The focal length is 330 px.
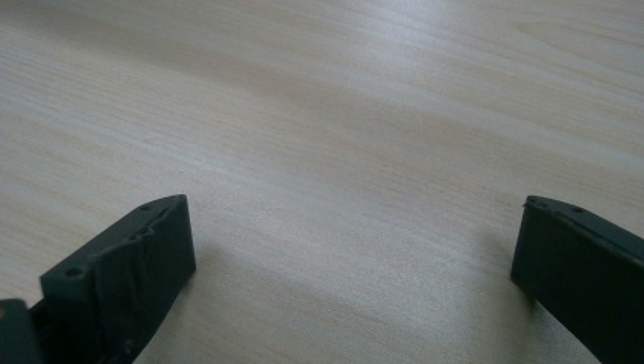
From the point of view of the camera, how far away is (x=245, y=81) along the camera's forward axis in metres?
0.134

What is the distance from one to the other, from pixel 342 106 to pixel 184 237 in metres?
0.077

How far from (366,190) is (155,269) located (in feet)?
0.228

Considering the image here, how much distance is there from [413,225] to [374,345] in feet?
0.126

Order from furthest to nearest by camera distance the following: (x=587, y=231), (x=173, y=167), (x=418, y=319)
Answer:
(x=173, y=167), (x=418, y=319), (x=587, y=231)

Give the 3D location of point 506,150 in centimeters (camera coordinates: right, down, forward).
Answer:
(6.7, -1.1, 12.0)

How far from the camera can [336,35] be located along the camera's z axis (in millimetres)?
146

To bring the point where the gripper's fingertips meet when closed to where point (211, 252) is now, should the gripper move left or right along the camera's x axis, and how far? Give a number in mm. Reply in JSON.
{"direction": "left", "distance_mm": 43}

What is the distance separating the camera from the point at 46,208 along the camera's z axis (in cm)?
11.0

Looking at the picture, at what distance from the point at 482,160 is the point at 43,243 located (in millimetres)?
150

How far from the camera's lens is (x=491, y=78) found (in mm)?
135

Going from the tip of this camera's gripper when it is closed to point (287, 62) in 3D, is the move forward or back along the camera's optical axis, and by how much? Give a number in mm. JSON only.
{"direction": "forward", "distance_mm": 26}

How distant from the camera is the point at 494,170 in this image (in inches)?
4.57

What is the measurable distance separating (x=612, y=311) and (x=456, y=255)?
0.146ft

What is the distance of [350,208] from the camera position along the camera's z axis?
4.34 inches

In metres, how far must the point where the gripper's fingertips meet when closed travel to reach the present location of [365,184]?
0.009

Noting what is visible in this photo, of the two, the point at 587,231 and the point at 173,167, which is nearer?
the point at 587,231

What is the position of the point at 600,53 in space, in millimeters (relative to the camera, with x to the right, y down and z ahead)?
(119, -55, 140)

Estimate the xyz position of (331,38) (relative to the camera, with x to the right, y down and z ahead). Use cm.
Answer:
(0.5, -6.3, 14.5)

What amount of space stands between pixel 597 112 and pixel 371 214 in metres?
0.100

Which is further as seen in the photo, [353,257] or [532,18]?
[532,18]

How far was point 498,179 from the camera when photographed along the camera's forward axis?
4.51 inches

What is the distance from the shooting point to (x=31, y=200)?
0.365 ft

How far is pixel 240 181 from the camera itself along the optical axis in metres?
0.114

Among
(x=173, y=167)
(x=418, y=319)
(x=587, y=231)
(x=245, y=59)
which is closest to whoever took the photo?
(x=587, y=231)

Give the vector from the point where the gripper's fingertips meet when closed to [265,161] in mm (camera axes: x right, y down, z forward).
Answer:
(-29, -14, 5)
